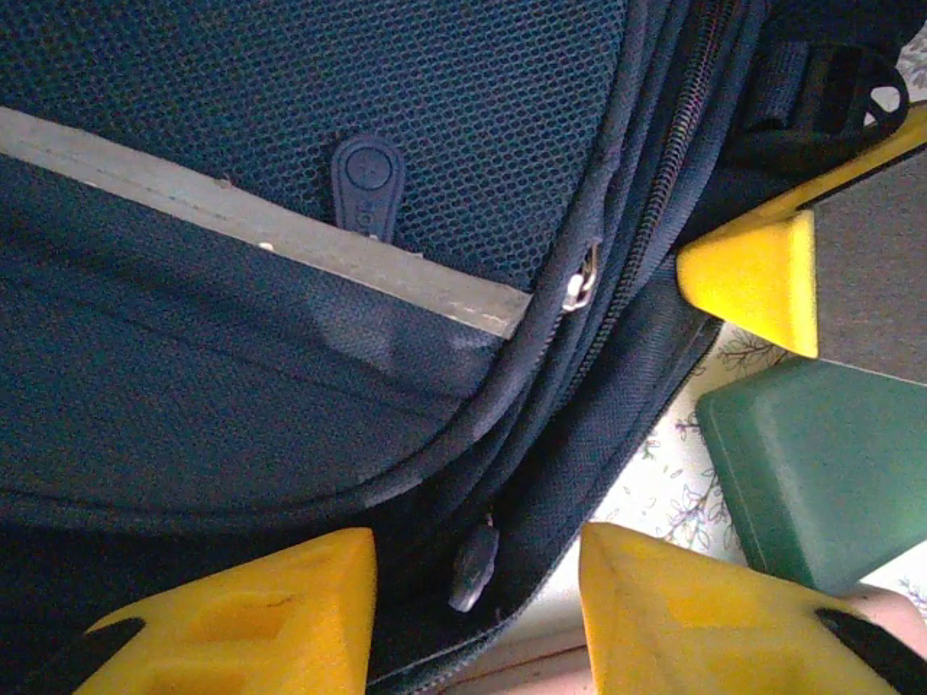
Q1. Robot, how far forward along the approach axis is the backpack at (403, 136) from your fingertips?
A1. 30 mm forward.

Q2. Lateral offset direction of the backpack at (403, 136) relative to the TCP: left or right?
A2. Left!

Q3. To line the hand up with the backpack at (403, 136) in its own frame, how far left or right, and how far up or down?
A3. 13 mm left and 63 mm up.

